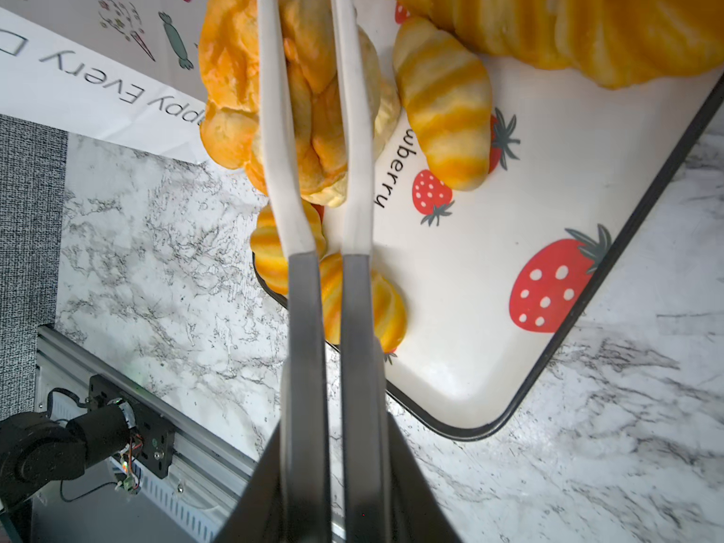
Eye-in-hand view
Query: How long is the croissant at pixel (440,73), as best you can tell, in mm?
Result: 127 mm.
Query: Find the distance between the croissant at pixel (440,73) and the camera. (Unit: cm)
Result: 22.2 cm.
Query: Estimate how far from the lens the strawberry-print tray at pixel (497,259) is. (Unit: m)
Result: 0.237 m.
